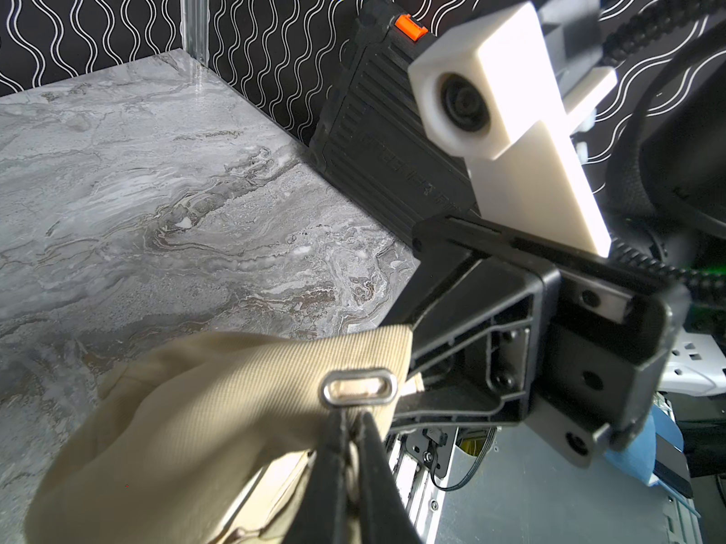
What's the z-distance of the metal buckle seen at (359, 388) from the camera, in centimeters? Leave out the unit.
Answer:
9.5
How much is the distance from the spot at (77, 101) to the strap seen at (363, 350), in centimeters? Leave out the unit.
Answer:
62.8
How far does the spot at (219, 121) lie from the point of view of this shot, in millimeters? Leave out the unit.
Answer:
553
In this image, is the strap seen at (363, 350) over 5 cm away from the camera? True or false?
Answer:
True.
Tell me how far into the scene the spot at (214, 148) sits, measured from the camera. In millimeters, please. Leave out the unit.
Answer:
519
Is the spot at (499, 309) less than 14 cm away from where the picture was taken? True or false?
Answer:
True.
